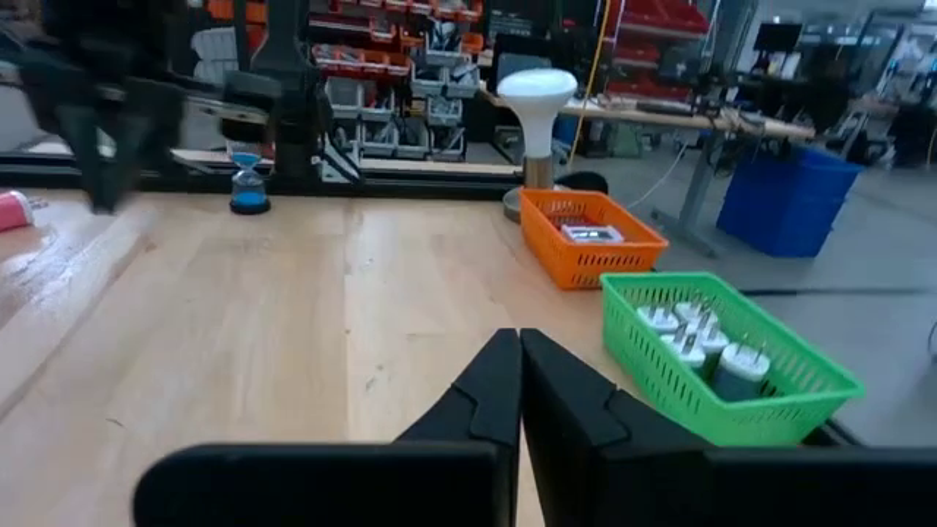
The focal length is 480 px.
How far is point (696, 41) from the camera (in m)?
4.489
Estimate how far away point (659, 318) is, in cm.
37.6
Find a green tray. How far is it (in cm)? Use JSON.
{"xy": [814, 374], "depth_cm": 31.7}
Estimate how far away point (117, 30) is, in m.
0.267
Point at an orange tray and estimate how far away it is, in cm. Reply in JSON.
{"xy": [577, 262], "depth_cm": 45.8}
